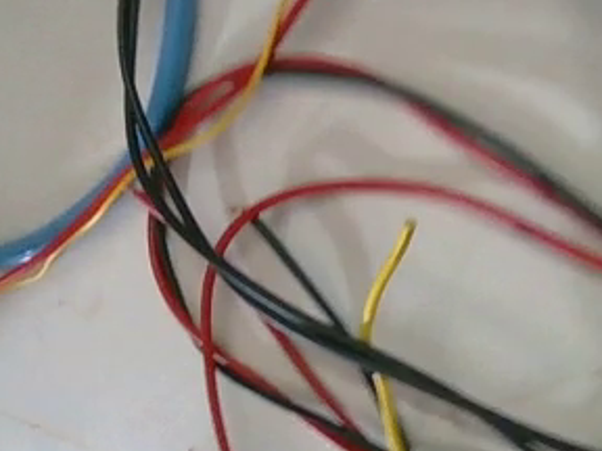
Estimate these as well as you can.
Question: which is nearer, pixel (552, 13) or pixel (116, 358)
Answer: Pixel (552, 13)

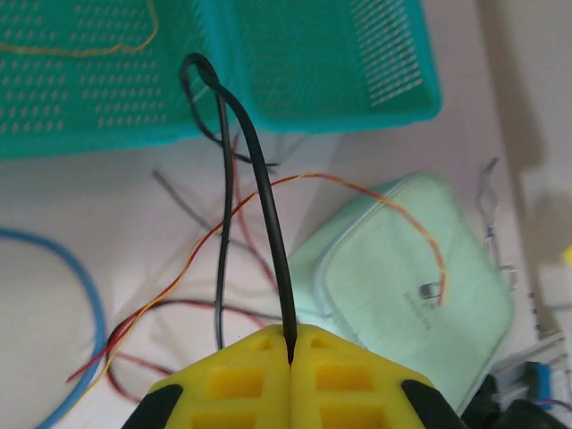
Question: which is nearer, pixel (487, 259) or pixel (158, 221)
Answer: Pixel (158, 221)

